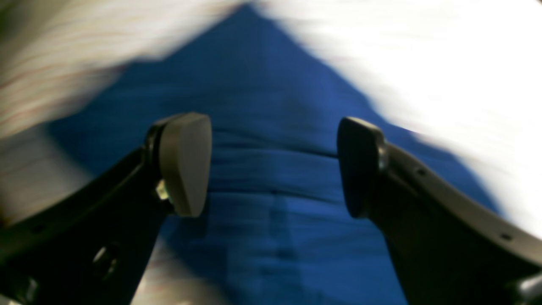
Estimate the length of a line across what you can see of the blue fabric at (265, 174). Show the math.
Real size ≈ 27.2 cm
Opposite edges: (185, 260), (349, 85)
Size in the image = √((349 - 185)² + (260 - 85)²) = 240 px
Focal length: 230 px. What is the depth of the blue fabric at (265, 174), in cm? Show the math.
Distance from the camera = focal length × real size / size in the image = 230 × 27.2 / 240 = 26.1 cm
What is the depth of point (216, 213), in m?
0.250
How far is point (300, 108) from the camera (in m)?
0.279
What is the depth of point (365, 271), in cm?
23.1
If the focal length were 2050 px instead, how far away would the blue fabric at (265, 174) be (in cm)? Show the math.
Distance from the camera = focal length × real size / size in the image = 2050 × 27.2 / 240 = 232.3 cm
